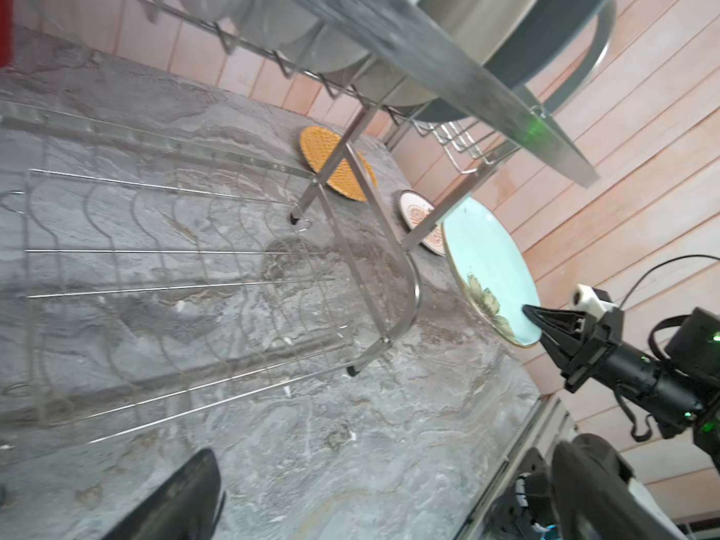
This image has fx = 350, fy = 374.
Need to know if the point at 508,295 is further from the camera than the point at 273,84.
A. No B. Yes
A
Depth estimate for the point at 453,340, please.
A. 62.2 cm B. 34.0 cm
A
Of the two, the point at 470,465 and the point at 42,182, which is closest to the camera?
A. the point at 470,465 B. the point at 42,182
B
The point at 498,447 or the point at 169,286: which one is farther away from the camera?
A. the point at 498,447 B. the point at 169,286
A
How far is the point at 470,465 from the point at 508,295?
A. 14.7 cm B. 9.3 cm C. 23.1 cm
C
